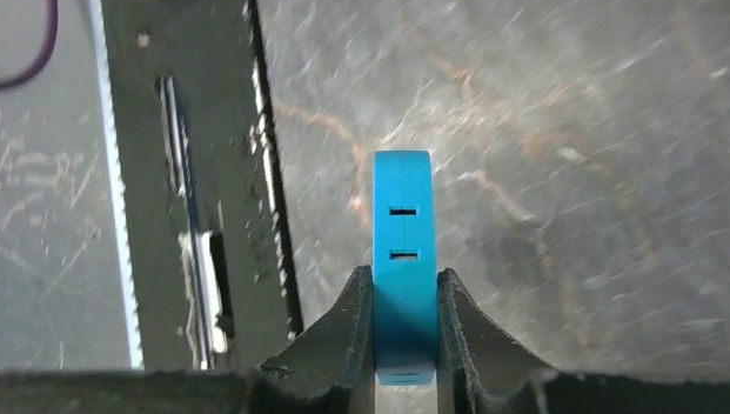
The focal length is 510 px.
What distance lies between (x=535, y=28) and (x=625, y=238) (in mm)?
100

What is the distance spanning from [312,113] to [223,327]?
13.4cm

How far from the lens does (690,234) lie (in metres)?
0.189

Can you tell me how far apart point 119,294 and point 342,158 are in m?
0.183

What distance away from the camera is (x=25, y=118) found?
15.43 inches

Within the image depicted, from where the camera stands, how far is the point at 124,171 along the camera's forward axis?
341 millimetres

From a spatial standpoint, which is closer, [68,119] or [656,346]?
[656,346]

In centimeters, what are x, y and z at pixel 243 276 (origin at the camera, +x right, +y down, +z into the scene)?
(-6.8, 4.0, 29.6)

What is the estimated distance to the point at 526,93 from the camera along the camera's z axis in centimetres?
22.3

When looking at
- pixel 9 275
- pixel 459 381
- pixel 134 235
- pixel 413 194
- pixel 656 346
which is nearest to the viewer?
pixel 459 381

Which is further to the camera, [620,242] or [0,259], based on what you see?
[0,259]

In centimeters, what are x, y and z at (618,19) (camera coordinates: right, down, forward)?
(10.6, -7.9, 20.4)

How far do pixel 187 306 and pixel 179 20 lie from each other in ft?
0.565

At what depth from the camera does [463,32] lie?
237 mm

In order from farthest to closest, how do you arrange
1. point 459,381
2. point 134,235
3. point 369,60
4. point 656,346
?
point 134,235, point 369,60, point 656,346, point 459,381

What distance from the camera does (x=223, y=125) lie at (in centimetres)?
30.5

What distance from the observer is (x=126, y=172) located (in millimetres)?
340

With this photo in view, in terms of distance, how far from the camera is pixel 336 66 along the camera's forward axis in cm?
27.1

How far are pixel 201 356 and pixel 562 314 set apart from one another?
20.9 cm

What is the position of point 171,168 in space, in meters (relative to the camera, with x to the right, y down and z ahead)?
(-0.116, -0.023, 0.321)

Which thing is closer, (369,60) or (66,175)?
(369,60)

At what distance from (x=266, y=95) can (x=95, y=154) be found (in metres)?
0.140

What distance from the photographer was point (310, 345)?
90 millimetres
